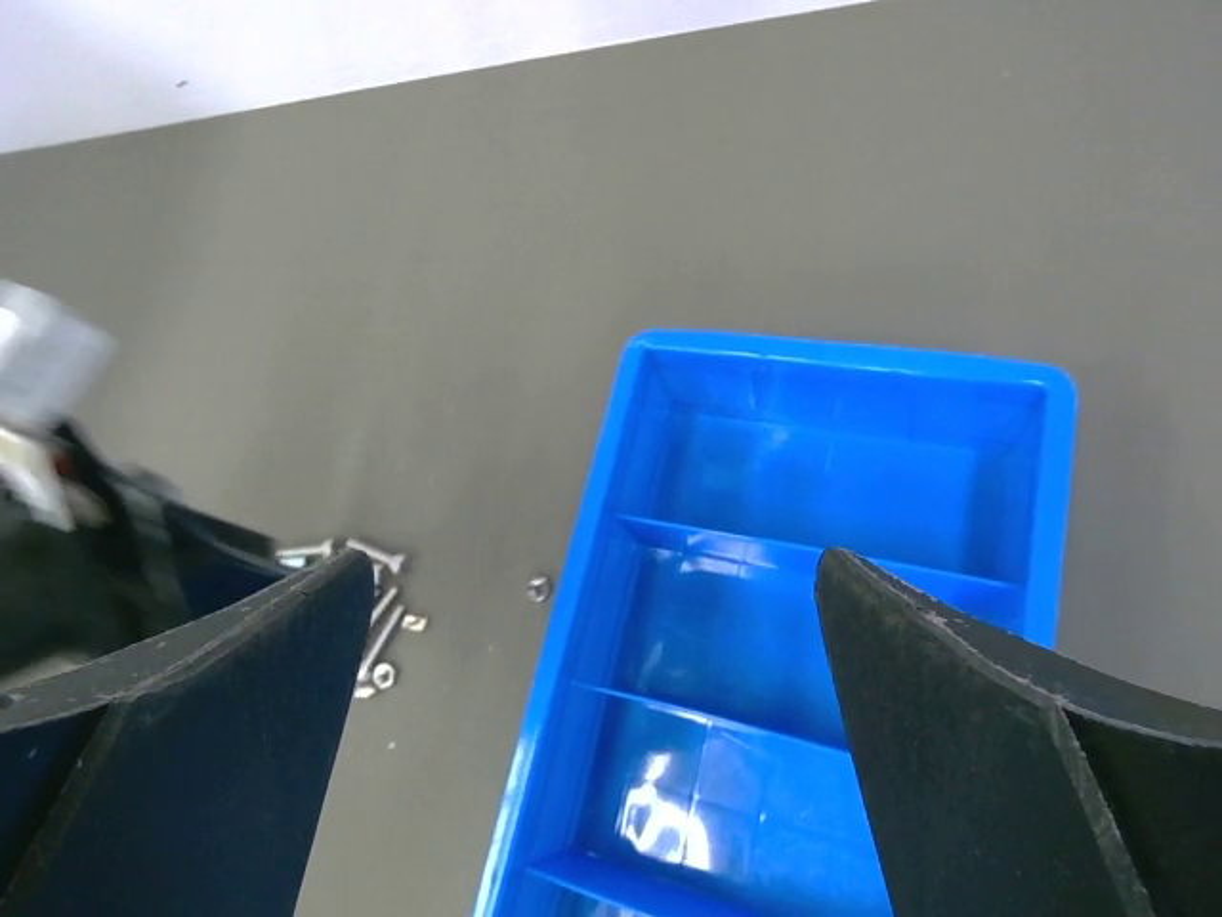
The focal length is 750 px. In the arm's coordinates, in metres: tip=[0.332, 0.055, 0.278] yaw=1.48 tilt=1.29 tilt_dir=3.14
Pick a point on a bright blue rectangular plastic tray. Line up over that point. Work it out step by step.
Bright blue rectangular plastic tray: pixel (684, 782)
Where the gripper would land: (745, 697)
Gap right in the picture ≈ -0.032 m
Gap up in the picture ≈ -0.040 m
Picture right, in the arm's axes = (cos(yaw), sin(yaw)) = (cos(1.48), sin(1.48)) = (0.091, 0.996)
Picture up, in the arm's axes = (-sin(yaw), cos(yaw)) = (-0.996, 0.091)
Move = gap right × picture right + gap up × picture up = -0.032 × (0.091, 0.996) + (-0.040) × (-0.996, 0.091) = (0.037, -0.036) m
New position = tip + move = (0.332, 0.055) + (0.037, -0.036) = (0.369, 0.019) m
Length of the move = √(0.037² + (-0.036)²) = 0.052 m
Lined up already (within 0.02 m)? 0.052 ≥ 0.02, so no
